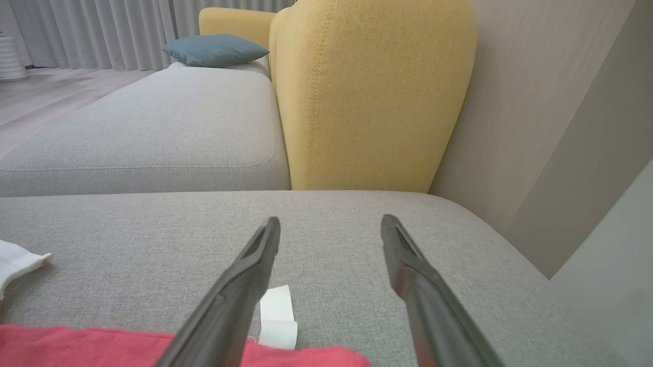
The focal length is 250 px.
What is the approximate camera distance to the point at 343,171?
0.48m

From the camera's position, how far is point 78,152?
45.1 cm

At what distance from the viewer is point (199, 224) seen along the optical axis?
281mm

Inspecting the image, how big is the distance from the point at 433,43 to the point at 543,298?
374mm

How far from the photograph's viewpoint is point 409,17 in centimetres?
35.9

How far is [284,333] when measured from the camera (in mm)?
178

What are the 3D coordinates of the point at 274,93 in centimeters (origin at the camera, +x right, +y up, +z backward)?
(-23.0, 48.3, -109.5)

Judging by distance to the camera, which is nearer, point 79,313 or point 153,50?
point 79,313

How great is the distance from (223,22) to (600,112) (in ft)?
8.90

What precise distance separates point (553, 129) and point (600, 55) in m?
0.10

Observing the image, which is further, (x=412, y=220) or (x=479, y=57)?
(x=479, y=57)

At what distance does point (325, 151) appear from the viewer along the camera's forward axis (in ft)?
1.50

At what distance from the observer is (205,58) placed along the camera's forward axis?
1.30m

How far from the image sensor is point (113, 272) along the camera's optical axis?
0.690 feet

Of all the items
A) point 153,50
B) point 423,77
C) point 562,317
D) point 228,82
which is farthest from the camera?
point 153,50

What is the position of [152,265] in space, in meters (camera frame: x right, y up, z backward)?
(-0.156, -0.055, -0.222)

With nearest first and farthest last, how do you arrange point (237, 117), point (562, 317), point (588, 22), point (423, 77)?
1. point (562, 317)
2. point (588, 22)
3. point (423, 77)
4. point (237, 117)

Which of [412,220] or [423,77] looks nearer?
[412,220]

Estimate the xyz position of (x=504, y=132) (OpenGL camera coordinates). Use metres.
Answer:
(0.290, 0.117, -0.405)

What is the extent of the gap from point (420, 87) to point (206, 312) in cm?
45.2

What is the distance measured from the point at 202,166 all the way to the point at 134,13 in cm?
346.6

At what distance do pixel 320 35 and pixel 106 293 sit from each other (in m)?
0.40

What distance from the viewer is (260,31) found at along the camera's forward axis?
2.24m
